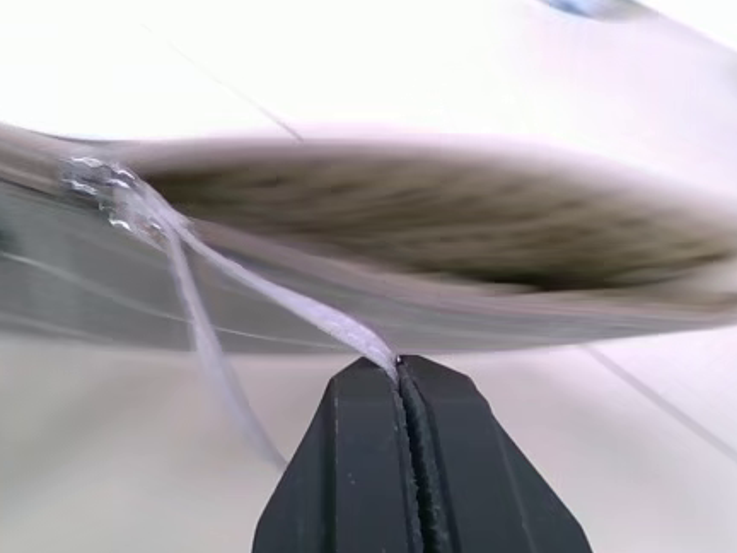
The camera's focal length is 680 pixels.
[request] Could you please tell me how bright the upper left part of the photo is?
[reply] Very bright, overexposed
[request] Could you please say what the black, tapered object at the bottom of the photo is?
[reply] It is a gripper with its two jaws closed together.
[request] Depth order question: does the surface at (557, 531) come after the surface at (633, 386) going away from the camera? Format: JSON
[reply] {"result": false}
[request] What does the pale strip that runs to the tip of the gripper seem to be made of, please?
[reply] Thin, flexible ribbon-like material
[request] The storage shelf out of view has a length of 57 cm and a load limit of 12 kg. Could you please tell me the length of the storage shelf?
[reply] 57 cm
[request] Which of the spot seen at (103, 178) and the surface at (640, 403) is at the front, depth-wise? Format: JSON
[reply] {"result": "spot seen at (103, 178)"}
